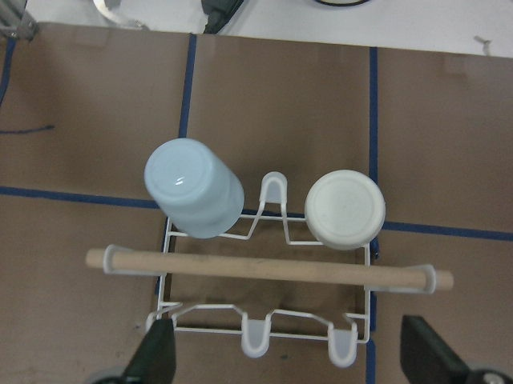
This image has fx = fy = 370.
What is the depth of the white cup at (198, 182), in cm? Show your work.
Physical size: about 6.1 cm
Edge pixels: (166, 213), (221, 161)
Size in the image = sqrt((221 - 166)^2 + (213 - 161)^2) = 76 px
Depth = focal length * physical size / size in the image = 370 * 6.1 / 76 = 29.7 cm
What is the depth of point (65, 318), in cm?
41.5
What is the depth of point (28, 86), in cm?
48.0
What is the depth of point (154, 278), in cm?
42.4
